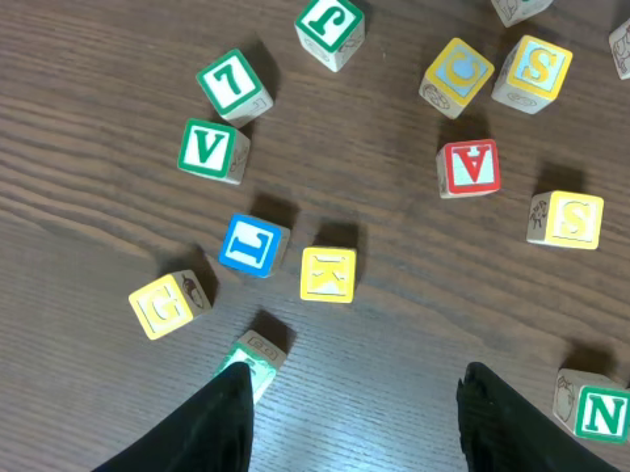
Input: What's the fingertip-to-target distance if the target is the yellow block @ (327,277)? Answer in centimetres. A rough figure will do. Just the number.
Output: 15
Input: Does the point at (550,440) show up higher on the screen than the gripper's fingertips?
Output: no
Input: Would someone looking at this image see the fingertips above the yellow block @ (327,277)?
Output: no
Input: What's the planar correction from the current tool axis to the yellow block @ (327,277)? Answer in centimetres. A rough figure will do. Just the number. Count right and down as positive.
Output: (-1, 6)
